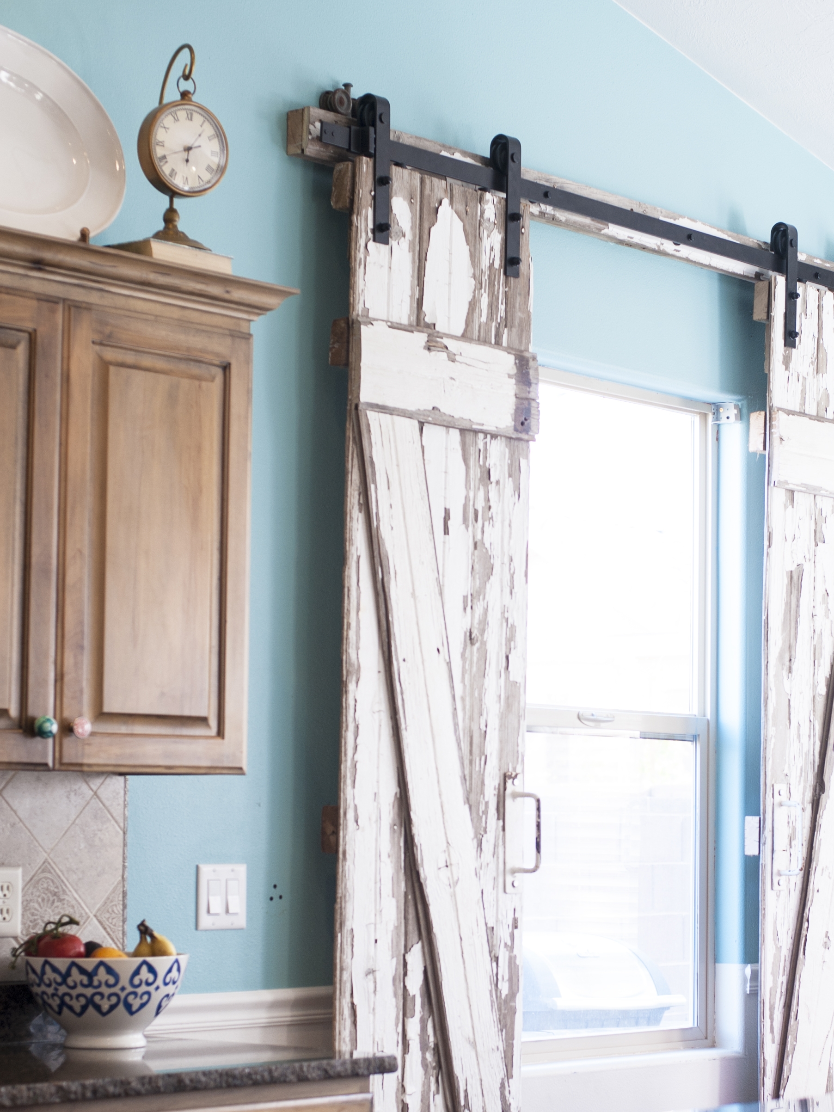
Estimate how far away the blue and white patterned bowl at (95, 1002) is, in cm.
294.7
